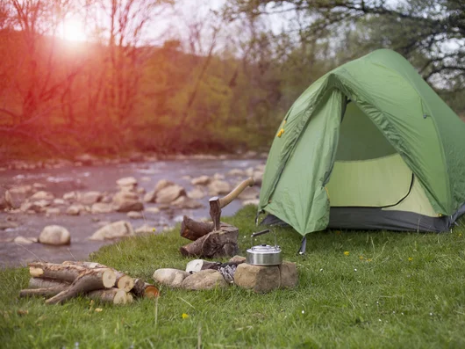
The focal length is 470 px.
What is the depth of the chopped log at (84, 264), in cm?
387.5
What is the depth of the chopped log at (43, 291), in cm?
358.4
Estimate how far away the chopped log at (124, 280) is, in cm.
351.2
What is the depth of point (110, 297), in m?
3.451
